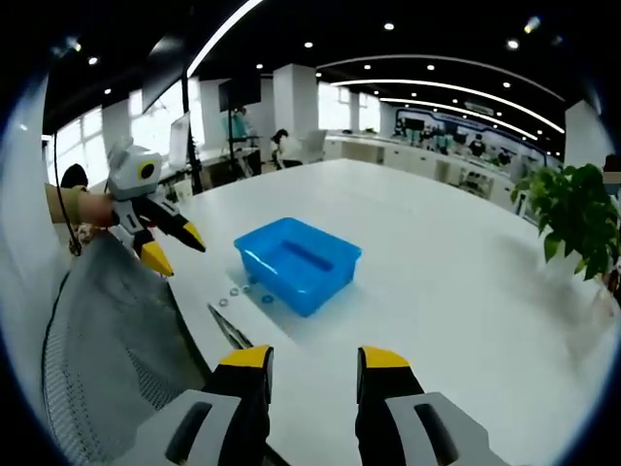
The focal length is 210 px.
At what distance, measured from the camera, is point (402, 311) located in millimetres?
258

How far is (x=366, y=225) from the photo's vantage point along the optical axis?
0.47m

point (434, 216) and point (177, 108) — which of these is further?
point (177, 108)

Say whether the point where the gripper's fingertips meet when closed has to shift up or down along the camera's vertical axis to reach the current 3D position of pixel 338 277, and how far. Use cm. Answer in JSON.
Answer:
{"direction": "up", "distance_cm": 2.4}

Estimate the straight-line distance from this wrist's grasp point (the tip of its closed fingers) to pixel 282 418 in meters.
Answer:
0.11

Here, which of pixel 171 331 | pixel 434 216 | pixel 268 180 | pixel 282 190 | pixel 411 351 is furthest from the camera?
pixel 268 180

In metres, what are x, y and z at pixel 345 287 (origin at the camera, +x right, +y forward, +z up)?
(0.049, 0.301, -0.060)

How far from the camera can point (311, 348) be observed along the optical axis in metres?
0.22

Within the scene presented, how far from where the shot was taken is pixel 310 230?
34.5 cm

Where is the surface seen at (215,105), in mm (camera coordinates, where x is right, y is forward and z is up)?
(-1999, 3094, 2931)

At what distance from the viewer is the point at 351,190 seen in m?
0.68

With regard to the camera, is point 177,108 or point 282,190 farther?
point 177,108

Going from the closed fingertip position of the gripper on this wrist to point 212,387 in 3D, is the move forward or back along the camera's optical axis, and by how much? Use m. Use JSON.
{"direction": "back", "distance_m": 0.067}

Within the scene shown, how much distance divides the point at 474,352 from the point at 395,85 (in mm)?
6421

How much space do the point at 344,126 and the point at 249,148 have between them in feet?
13.27

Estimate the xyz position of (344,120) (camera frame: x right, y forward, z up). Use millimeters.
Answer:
(906, 5019, 3654)

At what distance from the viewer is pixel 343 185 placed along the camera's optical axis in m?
0.73

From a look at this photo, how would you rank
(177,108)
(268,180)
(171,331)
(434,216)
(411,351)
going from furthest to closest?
1. (177,108)
2. (268,180)
3. (434,216)
4. (171,331)
5. (411,351)

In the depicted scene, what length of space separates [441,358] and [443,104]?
20.734 ft

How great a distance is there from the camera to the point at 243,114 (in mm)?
1588

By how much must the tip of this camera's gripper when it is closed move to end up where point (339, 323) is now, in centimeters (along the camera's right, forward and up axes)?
(2.9, 12.2, -3.4)

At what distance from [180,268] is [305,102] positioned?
13.830 ft

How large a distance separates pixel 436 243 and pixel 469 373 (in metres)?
0.31

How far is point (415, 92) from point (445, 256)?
633.8 cm

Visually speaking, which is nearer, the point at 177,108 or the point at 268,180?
the point at 268,180

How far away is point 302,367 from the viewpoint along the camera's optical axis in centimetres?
19.7

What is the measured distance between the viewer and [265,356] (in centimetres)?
9.0
